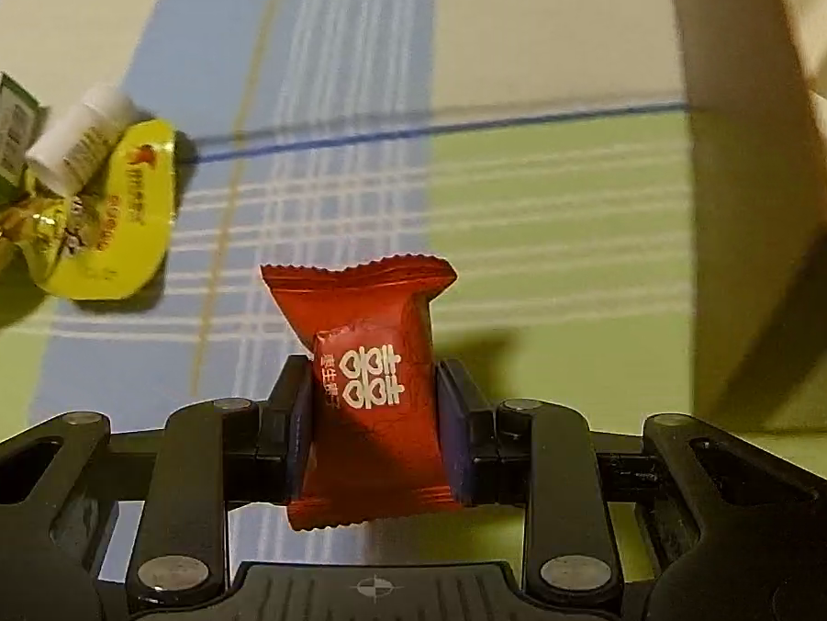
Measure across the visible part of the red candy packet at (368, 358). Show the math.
Physical size ≈ 5.2 cm
Edge pixels: (358, 266), (385, 516)
Apparent size = √((385 − 358)² + (516 − 266)²) = 251 px
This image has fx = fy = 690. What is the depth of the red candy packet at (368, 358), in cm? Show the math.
Distance from the camera = focal length × physical size ÷ apparent size = 690 × 5.2 ÷ 251 = 14.3 cm
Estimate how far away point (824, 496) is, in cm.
6.2
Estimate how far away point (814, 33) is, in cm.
18.6
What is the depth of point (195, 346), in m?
0.23
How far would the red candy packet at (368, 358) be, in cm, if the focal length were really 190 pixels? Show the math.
Distance from the camera = focal length × physical size ÷ apparent size = 190 × 5.2 ÷ 251 = 3.9 cm
